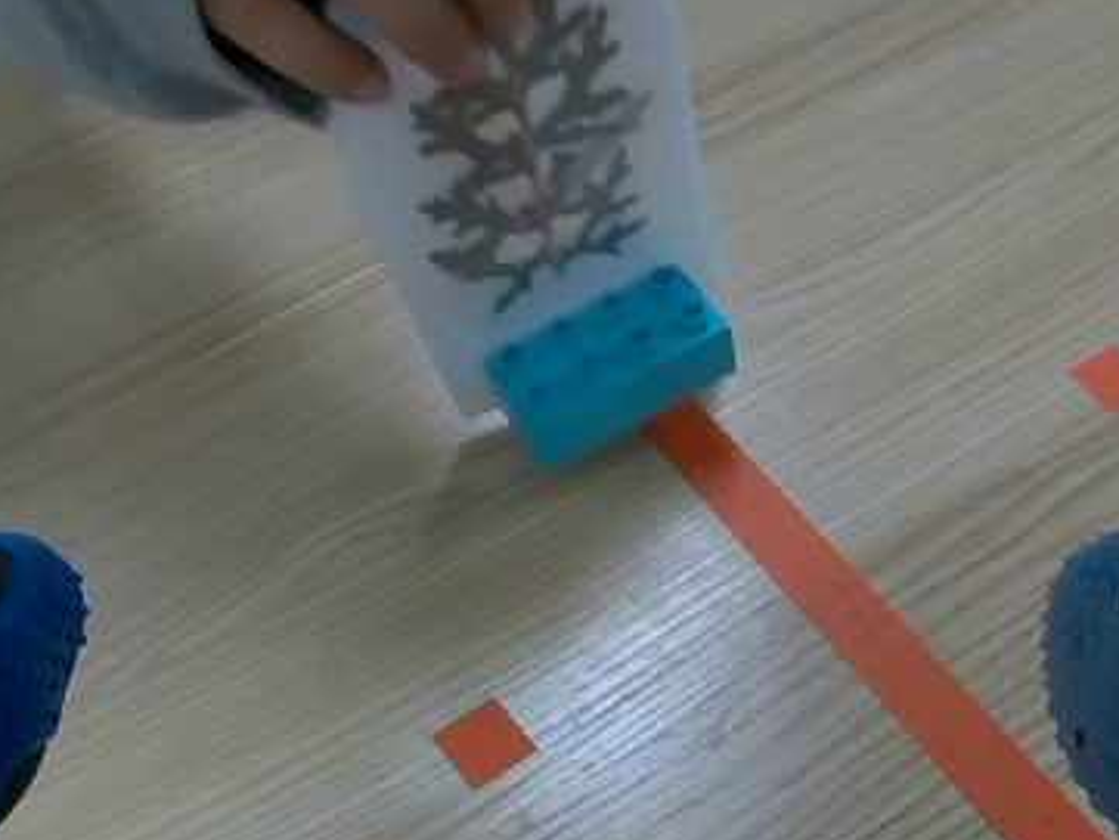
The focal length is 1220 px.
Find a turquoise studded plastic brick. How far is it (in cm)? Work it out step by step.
Location: (633, 354)
Opposite edges: (511, 418), (714, 311)
Span in the image = √((714 − 511)² + (418 − 311)²) = 229 px
Actual span ≈ 6.5 cm
Distance = focal length × actual span ÷ span in the image = 1220 × 6.5 ÷ 229 = 34.6 cm
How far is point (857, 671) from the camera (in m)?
0.319
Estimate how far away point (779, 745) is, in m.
0.310
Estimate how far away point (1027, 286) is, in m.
0.384
